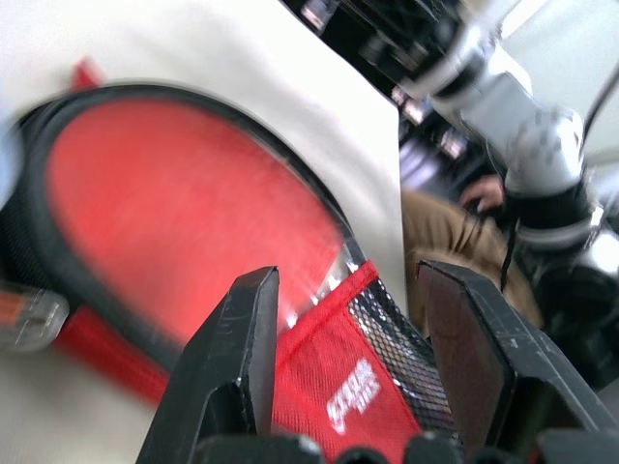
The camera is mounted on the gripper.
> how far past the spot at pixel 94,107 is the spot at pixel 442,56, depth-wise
65 mm
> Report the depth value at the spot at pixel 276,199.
223 mm
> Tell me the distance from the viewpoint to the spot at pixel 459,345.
78 mm
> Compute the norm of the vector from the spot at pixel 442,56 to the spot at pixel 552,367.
231 mm
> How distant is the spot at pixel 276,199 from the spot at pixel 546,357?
175 mm
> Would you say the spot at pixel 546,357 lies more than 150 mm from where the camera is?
no
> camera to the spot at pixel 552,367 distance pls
62 mm
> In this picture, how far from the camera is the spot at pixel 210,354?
65 mm
